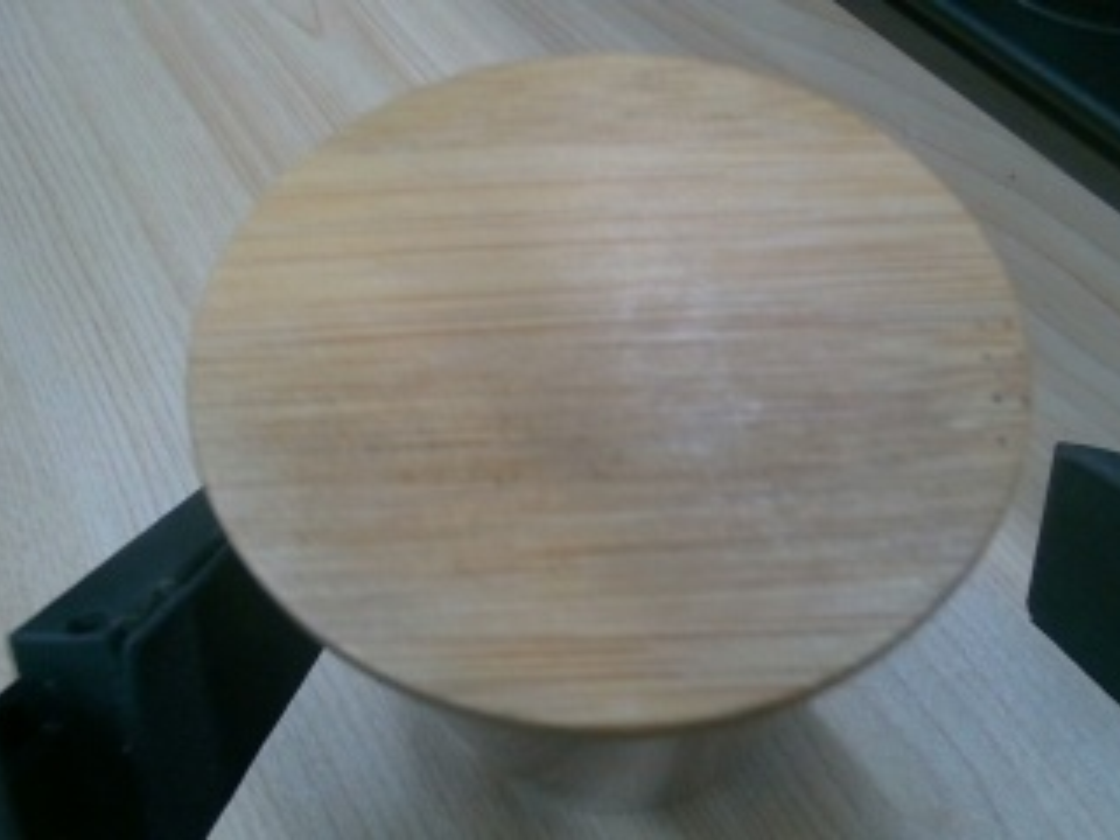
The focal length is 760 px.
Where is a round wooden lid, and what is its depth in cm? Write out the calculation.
Location: (610, 379)
Endpoints: (190, 395), (1027, 395)
Span in the image = 1027 - 190 = 837 px
True span ≈ 6.4 cm
Distance = focal length · true span / span in the image = 760 · 6.4 / 837 = 5.8 cm
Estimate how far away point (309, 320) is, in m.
0.061
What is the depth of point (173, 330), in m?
0.166
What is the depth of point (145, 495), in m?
0.146
